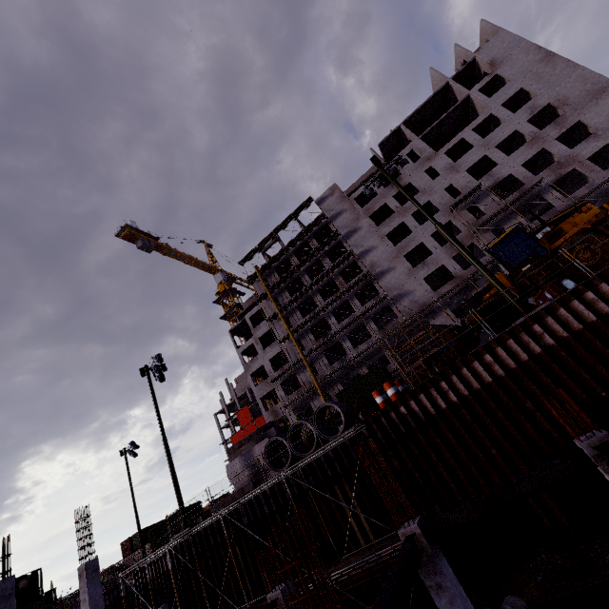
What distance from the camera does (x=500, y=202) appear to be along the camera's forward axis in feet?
115

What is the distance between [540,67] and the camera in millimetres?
36125

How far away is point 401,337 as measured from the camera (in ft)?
48.1

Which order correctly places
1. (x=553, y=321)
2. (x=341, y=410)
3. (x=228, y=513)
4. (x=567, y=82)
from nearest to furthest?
(x=553, y=321), (x=341, y=410), (x=228, y=513), (x=567, y=82)

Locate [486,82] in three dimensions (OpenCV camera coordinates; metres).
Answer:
(23.23, -28.32, 38.81)

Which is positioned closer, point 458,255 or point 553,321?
point 553,321

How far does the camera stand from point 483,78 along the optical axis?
3909 cm

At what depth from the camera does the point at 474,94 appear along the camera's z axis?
39.2 metres

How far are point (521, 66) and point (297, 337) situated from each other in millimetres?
44163

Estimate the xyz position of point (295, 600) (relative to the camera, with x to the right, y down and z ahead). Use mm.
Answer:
(-132, 4335, 4453)

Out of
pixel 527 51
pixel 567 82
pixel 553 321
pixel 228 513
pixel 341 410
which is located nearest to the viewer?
pixel 553 321

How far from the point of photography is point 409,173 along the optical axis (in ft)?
135

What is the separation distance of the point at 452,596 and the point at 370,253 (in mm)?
37077

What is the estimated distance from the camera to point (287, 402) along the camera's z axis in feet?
138

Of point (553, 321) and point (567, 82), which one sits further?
point (567, 82)

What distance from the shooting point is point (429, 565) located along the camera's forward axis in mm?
7805

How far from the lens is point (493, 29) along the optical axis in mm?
40562

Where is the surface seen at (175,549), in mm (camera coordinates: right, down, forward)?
(-7271, 13818, 17172)

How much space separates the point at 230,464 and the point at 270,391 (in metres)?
26.0

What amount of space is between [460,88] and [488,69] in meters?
4.10

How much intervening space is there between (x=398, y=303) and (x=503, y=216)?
15.0 meters

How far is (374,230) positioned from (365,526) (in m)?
35.7

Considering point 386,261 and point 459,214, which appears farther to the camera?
point 386,261
